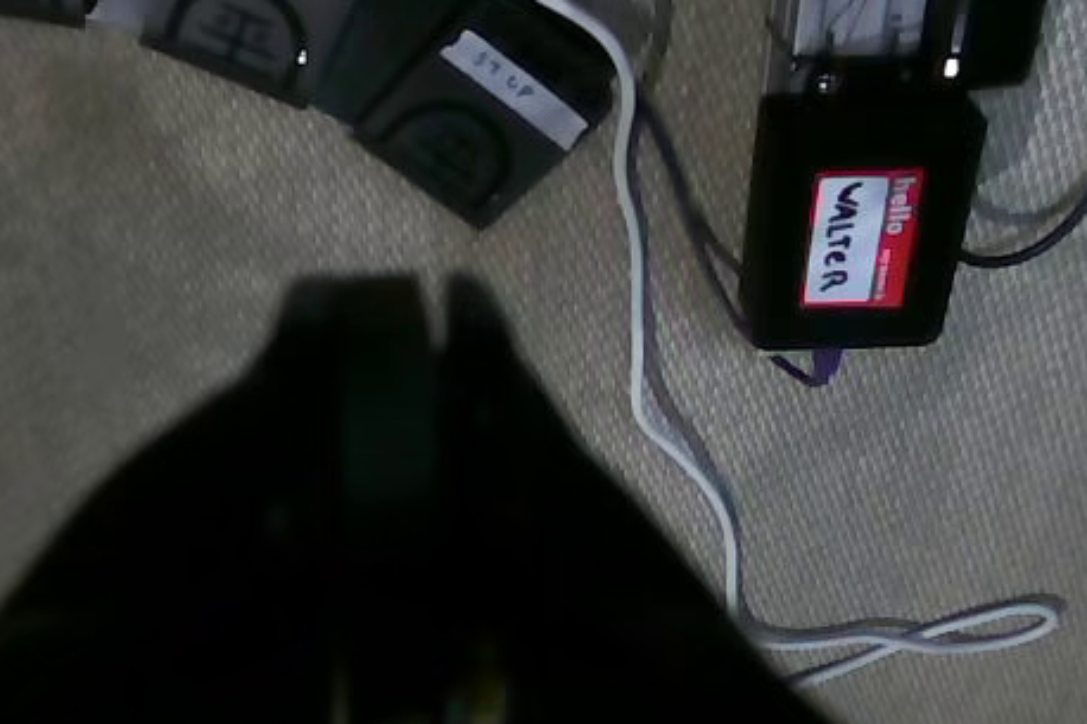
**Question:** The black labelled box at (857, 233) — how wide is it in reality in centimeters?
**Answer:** 10.8 centimeters

